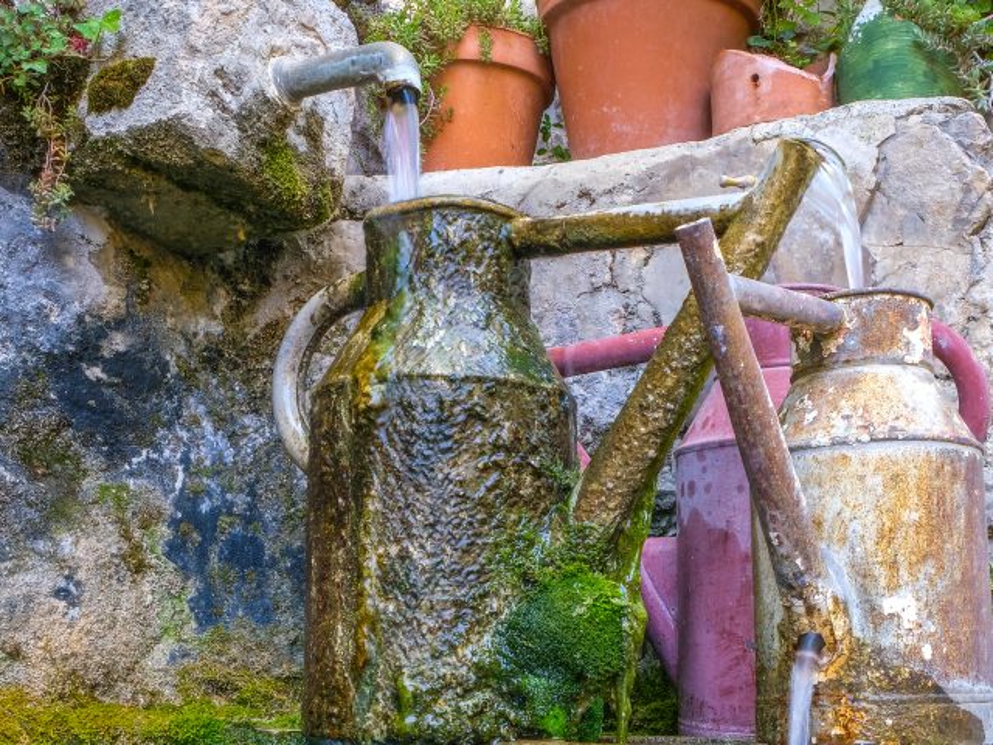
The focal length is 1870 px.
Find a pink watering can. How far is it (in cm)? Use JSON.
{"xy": [723, 528], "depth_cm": 163.1}
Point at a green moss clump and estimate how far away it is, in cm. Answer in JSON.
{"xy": [568, 651], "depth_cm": 140.5}
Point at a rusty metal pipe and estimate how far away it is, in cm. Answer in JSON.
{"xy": [754, 418], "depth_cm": 133.5}
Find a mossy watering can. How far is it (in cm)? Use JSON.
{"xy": [460, 478], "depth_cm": 143.7}
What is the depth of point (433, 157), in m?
2.231
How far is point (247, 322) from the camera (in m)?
1.950
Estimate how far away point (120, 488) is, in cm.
178.0
